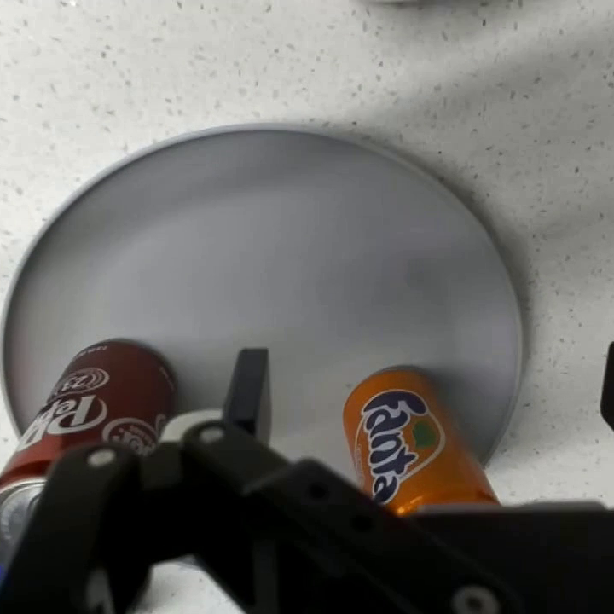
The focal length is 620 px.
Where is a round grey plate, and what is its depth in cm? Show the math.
Position in the image: (259, 237)
Edge pixels: (24, 260), (520, 330)
Size in the image = sqrt((520 - 24)^2 + (330 - 260)^2) = 501 px
Physical size: about 24.5 cm
Distance = focal length * physical size / size in the image = 620 * 24.5 / 501 = 30.3 cm
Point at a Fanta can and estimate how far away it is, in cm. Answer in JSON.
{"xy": [419, 470], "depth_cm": 26.3}
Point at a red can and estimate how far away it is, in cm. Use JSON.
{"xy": [112, 397], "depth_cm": 27.2}
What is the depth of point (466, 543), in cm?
8.8
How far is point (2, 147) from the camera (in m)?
0.277
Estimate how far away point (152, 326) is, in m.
0.315
